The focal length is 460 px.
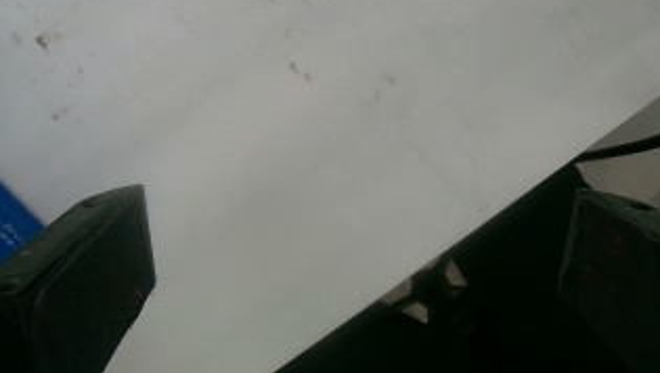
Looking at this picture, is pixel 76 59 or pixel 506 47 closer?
pixel 76 59

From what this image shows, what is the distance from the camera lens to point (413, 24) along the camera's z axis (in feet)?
0.91

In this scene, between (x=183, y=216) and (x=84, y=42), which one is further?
(x=183, y=216)

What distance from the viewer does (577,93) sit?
0.31 metres

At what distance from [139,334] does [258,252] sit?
0.10 meters

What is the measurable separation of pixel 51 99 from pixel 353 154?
0.18m

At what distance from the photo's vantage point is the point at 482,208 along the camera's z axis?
31.7 centimetres

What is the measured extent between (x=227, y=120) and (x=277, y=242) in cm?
8.5

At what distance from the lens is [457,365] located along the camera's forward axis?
19.00 inches

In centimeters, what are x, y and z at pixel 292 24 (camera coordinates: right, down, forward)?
(-2.3, -9.6, 26.6)

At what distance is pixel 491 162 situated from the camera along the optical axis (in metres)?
0.31

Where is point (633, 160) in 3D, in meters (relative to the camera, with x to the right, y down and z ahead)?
(0.711, -0.062, 1.090)

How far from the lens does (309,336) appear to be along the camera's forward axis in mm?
318

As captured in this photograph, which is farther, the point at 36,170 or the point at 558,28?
the point at 558,28

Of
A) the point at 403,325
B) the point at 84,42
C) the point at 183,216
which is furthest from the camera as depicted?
the point at 403,325

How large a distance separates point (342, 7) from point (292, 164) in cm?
10.0

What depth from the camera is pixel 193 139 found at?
0.27 meters

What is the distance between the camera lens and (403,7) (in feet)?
0.90

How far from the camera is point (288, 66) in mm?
272

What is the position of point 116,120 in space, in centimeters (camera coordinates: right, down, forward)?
(-12.6, -3.9, 26.1)

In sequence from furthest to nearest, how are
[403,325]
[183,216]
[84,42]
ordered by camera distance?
[403,325] → [183,216] → [84,42]

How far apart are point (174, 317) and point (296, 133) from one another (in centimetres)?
14.6

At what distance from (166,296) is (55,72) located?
152 millimetres
